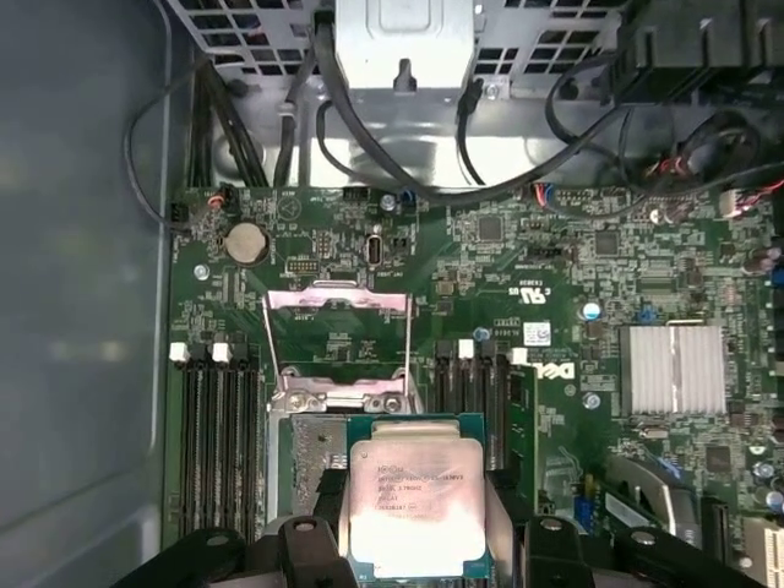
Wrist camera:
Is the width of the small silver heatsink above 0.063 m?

Nope.

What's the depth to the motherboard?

Depth: 0.240 m.

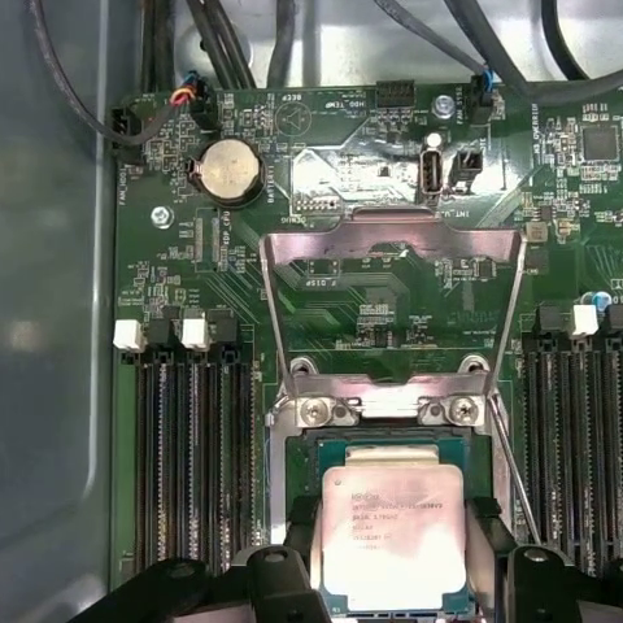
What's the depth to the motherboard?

Depth: 0.167 m.

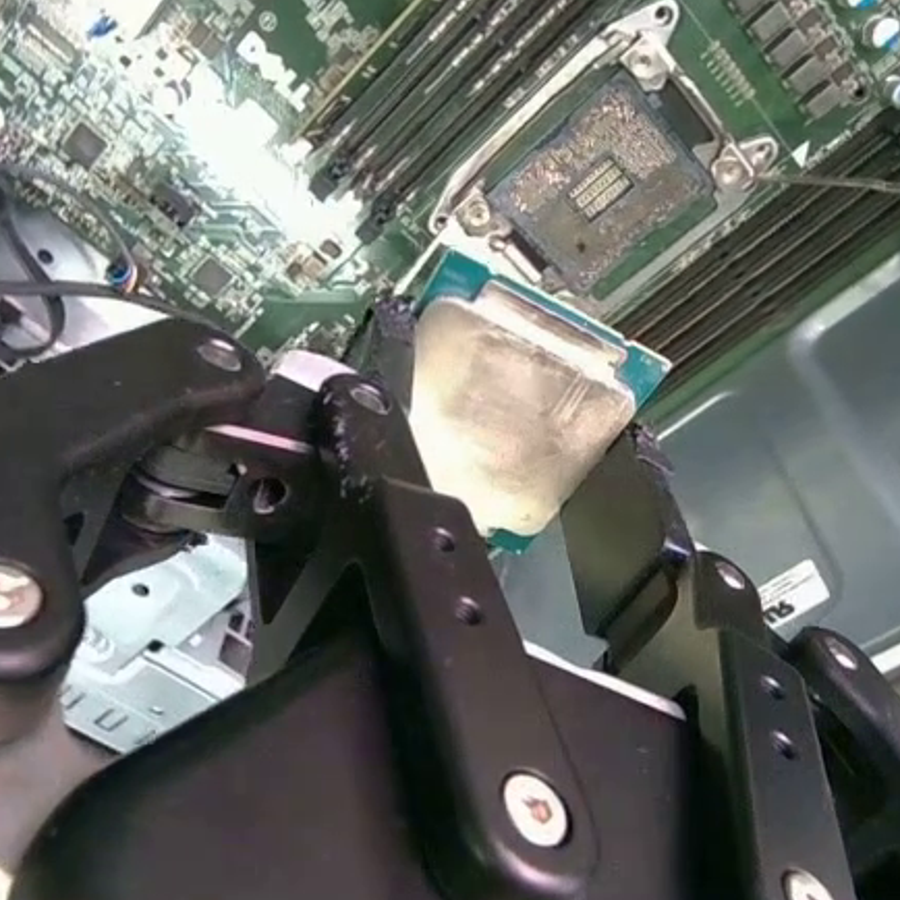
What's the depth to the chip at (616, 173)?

Depth: 0.273 m.

